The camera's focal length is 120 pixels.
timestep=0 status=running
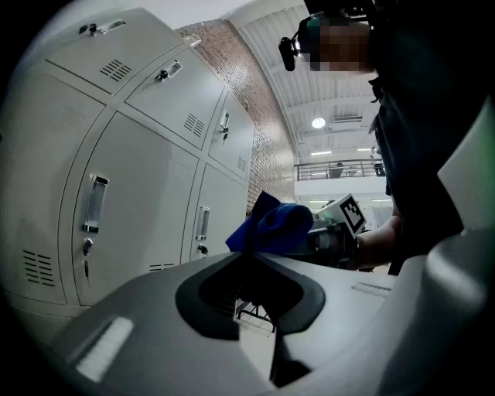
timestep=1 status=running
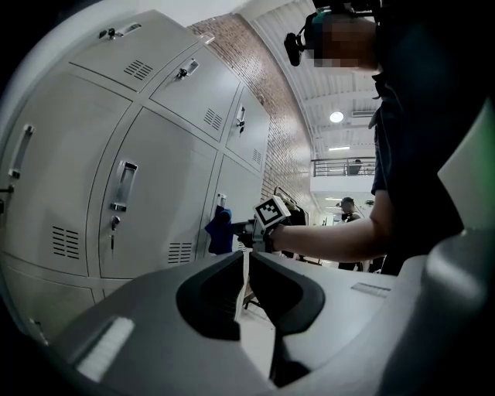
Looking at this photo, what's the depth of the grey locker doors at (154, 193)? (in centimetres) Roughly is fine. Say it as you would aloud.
twenty-four centimetres
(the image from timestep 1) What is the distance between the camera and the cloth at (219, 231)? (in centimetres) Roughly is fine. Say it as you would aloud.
thirty-three centimetres
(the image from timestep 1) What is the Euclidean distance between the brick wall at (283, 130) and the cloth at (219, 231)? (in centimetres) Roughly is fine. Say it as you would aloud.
two hundred forty centimetres
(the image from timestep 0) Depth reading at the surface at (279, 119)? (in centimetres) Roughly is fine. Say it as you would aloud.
three hundred thirty centimetres
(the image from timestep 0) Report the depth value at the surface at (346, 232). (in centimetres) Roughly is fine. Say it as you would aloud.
fourteen centimetres
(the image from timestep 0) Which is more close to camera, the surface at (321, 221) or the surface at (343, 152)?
the surface at (321, 221)
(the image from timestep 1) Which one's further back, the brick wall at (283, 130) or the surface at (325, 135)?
the surface at (325, 135)
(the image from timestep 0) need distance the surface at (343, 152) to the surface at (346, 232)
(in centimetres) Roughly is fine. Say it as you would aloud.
six hundred thirty-three centimetres
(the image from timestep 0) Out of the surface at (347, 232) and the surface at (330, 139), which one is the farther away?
the surface at (330, 139)
